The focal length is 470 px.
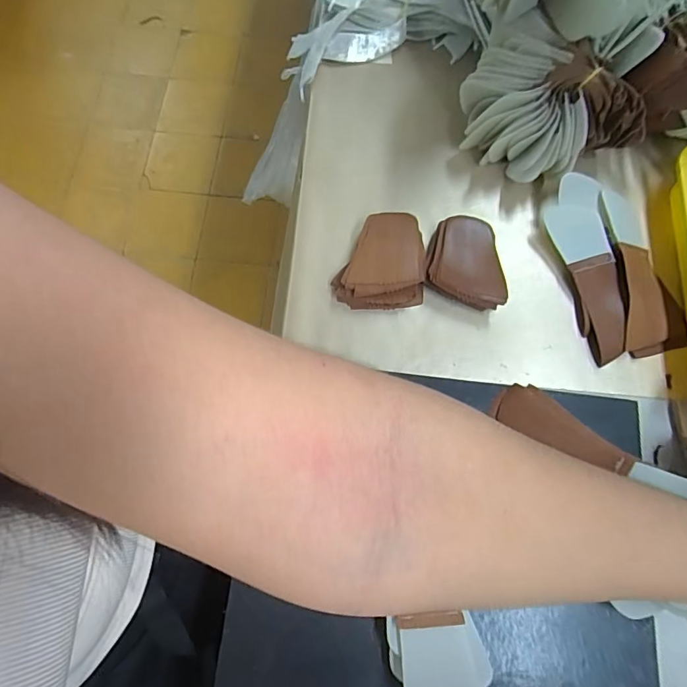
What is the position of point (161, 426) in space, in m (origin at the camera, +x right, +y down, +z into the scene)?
(-0.049, 0.022, 0.125)

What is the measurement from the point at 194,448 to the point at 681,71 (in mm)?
506

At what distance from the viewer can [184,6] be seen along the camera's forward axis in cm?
148.0

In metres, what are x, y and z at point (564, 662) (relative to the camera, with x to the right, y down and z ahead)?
(0.154, 0.223, 0.326)

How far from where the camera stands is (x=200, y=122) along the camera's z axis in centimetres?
136.7

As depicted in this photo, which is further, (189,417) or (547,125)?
(547,125)

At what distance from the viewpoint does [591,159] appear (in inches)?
18.74

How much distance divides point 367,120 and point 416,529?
0.455 meters

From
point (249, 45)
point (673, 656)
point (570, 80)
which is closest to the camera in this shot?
point (673, 656)

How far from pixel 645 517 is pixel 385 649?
0.209 m

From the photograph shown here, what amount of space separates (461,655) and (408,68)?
1.821ft

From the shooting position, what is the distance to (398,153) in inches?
19.29

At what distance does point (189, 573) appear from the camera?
1.252 feet

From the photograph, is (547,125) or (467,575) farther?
(547,125)

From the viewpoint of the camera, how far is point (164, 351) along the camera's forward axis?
0.130m

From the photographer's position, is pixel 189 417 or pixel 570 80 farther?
pixel 570 80

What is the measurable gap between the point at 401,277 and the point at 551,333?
5.79 inches

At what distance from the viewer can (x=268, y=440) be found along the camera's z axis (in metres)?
0.134

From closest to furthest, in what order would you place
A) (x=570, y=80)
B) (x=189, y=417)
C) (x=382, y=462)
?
(x=189, y=417), (x=382, y=462), (x=570, y=80)

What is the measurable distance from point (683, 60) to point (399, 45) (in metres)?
0.272

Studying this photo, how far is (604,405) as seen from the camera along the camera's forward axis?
0.389m

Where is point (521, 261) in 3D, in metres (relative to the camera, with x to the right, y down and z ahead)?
(0.171, -0.079, 0.448)

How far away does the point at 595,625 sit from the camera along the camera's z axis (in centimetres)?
33.2
